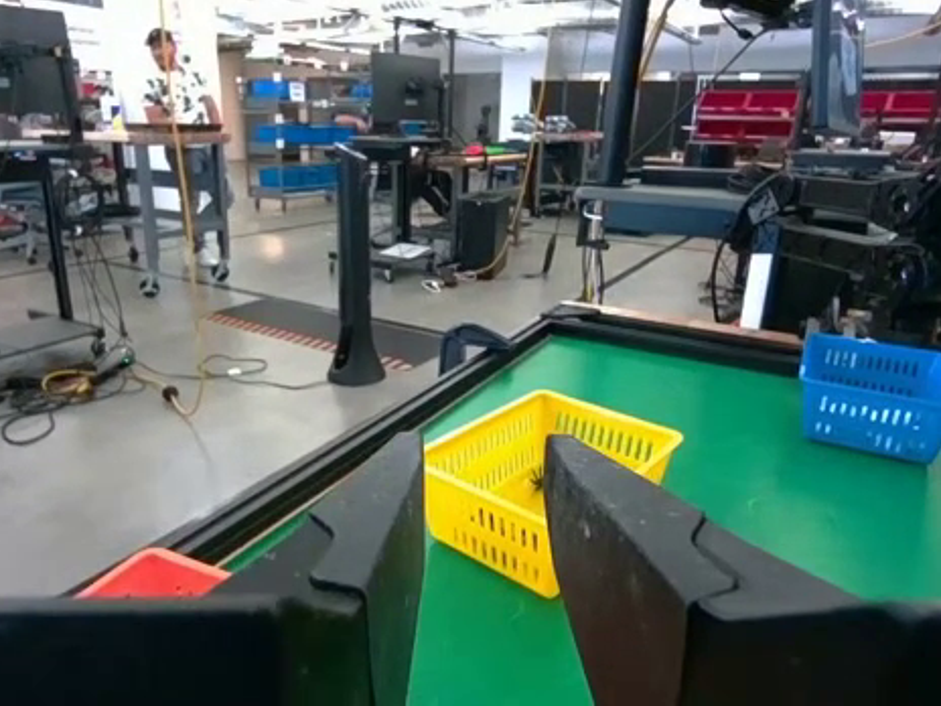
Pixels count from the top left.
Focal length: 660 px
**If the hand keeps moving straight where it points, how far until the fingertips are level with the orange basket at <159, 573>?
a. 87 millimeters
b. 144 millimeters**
b.

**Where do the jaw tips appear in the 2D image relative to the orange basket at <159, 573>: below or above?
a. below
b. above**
b.

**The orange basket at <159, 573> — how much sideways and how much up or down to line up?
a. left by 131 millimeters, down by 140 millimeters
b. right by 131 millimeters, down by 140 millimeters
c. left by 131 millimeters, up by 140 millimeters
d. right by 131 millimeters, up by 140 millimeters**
a.

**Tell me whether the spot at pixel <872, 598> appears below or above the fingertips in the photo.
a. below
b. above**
a.

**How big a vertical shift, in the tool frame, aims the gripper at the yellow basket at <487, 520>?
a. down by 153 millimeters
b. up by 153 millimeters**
a.

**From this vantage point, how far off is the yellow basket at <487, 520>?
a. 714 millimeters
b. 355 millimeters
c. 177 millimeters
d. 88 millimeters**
b.

